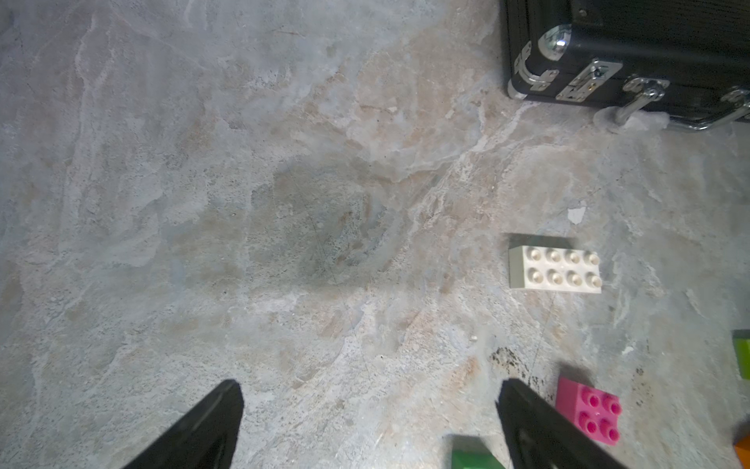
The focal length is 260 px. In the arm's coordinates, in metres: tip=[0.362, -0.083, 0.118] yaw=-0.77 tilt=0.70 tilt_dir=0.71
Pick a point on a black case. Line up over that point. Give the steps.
Black case: pixel (681, 41)
Going straight down, the gripper lands at: (359, 344)
Gap right in the image ~ 0.244 m
Gap up in the image ~ 0.211 m
Image right, in the arm's axes = (cos(yaw), sin(yaw)) = (cos(-0.77), sin(-0.77)) = (0.718, -0.696)
Image up, in the arm's axes = (-sin(yaw), cos(yaw)) = (0.696, 0.718)
Move = gap right * image right + gap up * image up = 0.244 * (0.718, -0.696) + 0.211 * (0.696, 0.718) = (0.322, -0.018) m
Goal = tip + move = (0.362, -0.083) + (0.322, -0.018) = (0.684, -0.101) m
Length of the move = sqrt(0.322**2 + (-0.018)**2) = 0.323 m
Already lined up (within 0.02 m)? 0.323 >= 0.02, so no
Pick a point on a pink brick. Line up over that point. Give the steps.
Pink brick: pixel (592, 407)
Going straight down, the gripper lands at: (359, 344)
Gap right in the image ~ 0.167 m
Gap up in the image ~ -0.041 m
Image right, in the arm's axes = (cos(yaw), sin(yaw)) = (cos(-0.77), sin(-0.77)) = (0.718, -0.696)
Image up, in the arm's axes = (-sin(yaw), cos(yaw)) = (0.696, 0.718)
Move = gap right * image right + gap up * image up = 0.167 * (0.718, -0.696) + (-0.041) * (0.696, 0.718) = (0.091, -0.146) m
Goal = tip + move = (0.362, -0.083) + (0.091, -0.146) = (0.453, -0.229) m
Length of the move = sqrt(0.091**2 + (-0.146)**2) = 0.172 m
Already lined up (within 0.02 m)? 0.172 >= 0.02, so no
